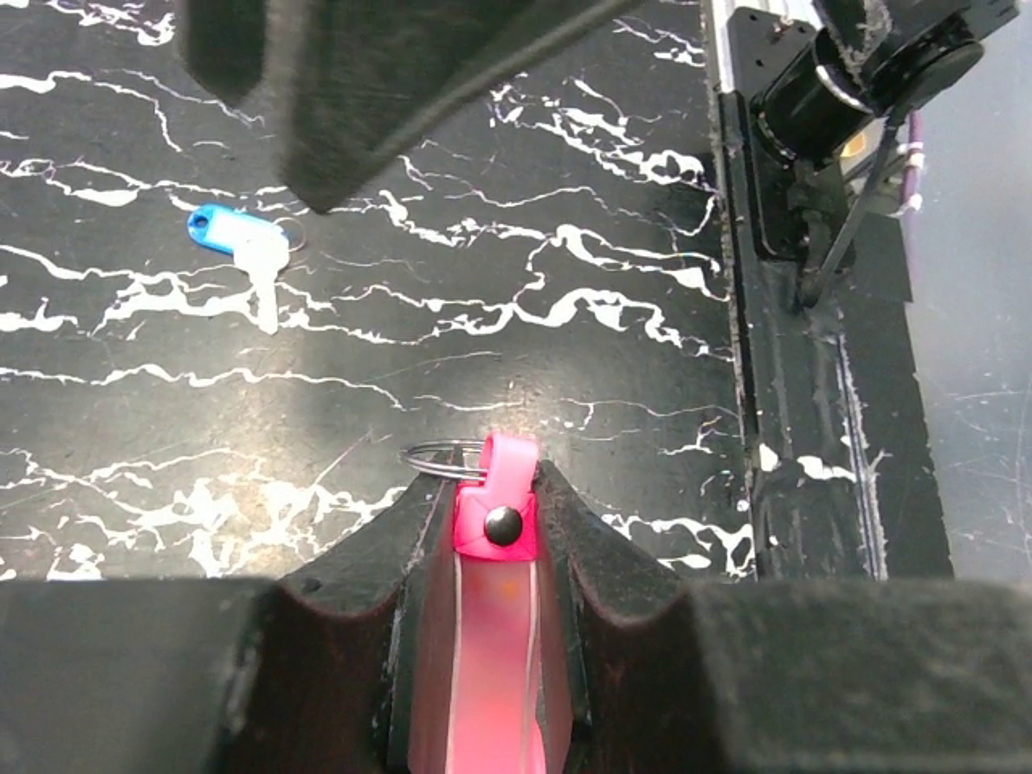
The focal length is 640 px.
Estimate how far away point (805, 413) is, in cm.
37.1
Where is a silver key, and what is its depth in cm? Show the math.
Pixel: (263, 253)
Opposite edges: (261, 234), (261, 329)
Apparent size = 329 - 234 = 95 px
Real size ~ 4.9 cm
Distance from the camera = focal length * real size / apparent size = 640 * 4.9 / 95 = 33.0 cm
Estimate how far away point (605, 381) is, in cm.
34.4
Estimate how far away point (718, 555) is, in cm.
33.0
